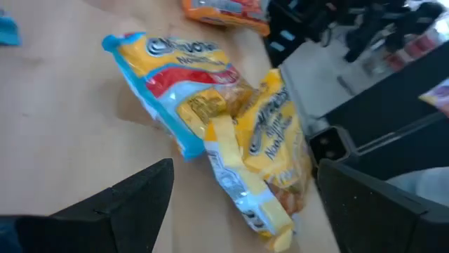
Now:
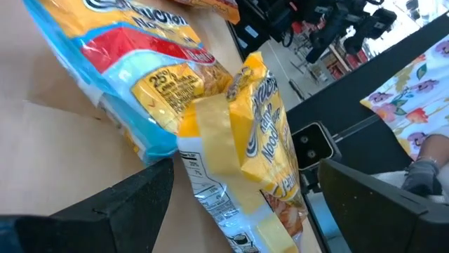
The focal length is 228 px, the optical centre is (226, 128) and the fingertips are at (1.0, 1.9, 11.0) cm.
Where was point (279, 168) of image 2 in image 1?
[279, 163]
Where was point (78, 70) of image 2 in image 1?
[144, 97]
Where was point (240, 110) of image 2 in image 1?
[244, 125]
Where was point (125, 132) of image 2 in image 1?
[173, 137]
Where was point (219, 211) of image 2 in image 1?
[234, 192]
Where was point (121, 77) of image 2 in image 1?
[169, 101]
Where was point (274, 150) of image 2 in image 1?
[277, 150]
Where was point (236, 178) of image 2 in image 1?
[243, 170]
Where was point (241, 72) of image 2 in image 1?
[260, 87]
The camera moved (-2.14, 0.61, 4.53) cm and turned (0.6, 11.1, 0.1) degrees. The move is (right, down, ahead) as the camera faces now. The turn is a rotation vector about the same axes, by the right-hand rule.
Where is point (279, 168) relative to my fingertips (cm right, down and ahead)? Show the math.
In image 1: (279, 163)
Lens distortion: small
With the camera's turn undone = (279, 163) rotated by (-0.6, -11.1, -0.1) degrees = (234, 164)
Parallax in x = 234 − 279 = -45 px
Pixels from centre = 234 − 226 = 8 px
Depth = (focal length × move right − pixels from centre × move ahead) / parallax = (228 × (-2.14) − 8 × 4.53) / (-45) = (-487.92 − 36.24) / (-45) = -524.16 / (-45) = 11.6 cm
Right of the camera = (x − centre x) × depth / focal length = (279 − 226) × 11.6 / 228 = 2.7 cm
Down from the camera = (y − centre y) × depth / focal length = (168 − 128) × 11.6 / 228 = 2.0 cm
From the fingertips = (right, down, depth) − fingertips = (2.7, 2.0, 11.6) − (1.0, 1.9, 11.0) = (1.7, 0.1, 0.6) cm
Between the fingers? maybe
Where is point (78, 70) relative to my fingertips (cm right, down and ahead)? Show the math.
In image 1: (144, 97)
Lens distortion: small
With the camera's turn undone = (144, 97) rotated by (-0.6, -11.1, -0.1) degrees = (90, 97)
Parallax in y = 97 − 70 = 27 px
Pixels from centre = 97 − 128 = -31 px
Depth = (focal length × move down − pixels from centre × move ahead) / parallax = (228 × 0.61 − (-31) × 4.53) / 27 = (139.08 − (-140.43)) / 27 = 279.51 / 27 = 10.4 cm
Right of the camera = (x − centre x) × depth / focal length = (78 − 226) × 10.4 / 228 = -6.8 cm
Down from the camera = (y − centre y) × depth / focal length = (70 − 128) × 10.4 / 228 = -2.6 cm
From the fingertips = (right, down, depth) − fingertips = (-6.8, -2.6, 10.4) − (1.0, 1.9, 11.0) = (-7.8, -4.5, -0.6) cm
Between the fingers? no
